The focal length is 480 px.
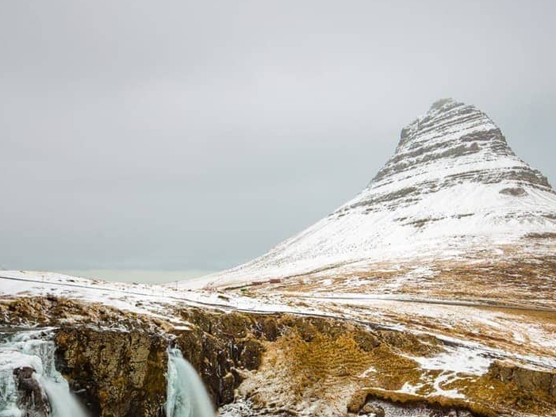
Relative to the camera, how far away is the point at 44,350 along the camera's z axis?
2076cm

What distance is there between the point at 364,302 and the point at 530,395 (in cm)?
3391

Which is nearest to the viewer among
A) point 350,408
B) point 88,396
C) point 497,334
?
point 88,396

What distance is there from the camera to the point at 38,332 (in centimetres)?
2211

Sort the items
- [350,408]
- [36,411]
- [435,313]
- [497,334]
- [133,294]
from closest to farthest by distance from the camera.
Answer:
[36,411] < [350,408] < [133,294] < [497,334] < [435,313]

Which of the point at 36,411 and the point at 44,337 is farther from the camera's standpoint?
the point at 44,337

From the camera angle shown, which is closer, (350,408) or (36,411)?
(36,411)

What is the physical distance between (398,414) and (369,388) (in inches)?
107

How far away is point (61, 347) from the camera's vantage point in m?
21.5

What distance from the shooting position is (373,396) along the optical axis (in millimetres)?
25924

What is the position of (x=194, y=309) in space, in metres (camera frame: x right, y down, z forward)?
(-5.65, 7.28, 32.64)

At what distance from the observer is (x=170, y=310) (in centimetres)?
3172

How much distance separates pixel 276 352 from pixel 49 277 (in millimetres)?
20338

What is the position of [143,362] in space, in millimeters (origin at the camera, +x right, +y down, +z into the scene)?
(-6638, 7907, 23403)

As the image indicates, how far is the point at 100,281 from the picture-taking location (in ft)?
133

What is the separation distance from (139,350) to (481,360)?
21.1m

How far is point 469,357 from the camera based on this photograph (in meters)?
30.1

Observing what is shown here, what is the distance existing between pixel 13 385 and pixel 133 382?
662 cm

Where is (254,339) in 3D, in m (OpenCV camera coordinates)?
(-1.56, 9.14, 31.56)

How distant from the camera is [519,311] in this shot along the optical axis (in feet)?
199

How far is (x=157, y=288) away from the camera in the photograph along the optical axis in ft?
152

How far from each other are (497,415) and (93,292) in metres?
26.2

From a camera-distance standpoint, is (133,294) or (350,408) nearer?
(350,408)
